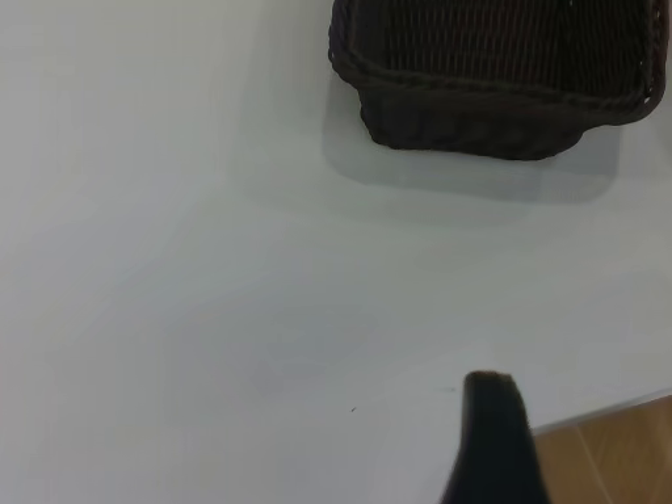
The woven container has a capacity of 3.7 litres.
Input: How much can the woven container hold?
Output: The woven container can hold 3.7 litres.
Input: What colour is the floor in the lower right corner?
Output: Brown.
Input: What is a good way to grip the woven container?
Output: Pinch it by the rim.
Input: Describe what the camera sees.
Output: A dark woven container sits on a plain, pale surface near the top of the view, partly cut off by the frame. A blurry dark shape, likely part of the gripper, pokes in from the bottom edge. Beyond the edge of the surface at the lower right, a brown floor is visible.
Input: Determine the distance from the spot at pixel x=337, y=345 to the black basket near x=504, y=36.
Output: 26.2cm
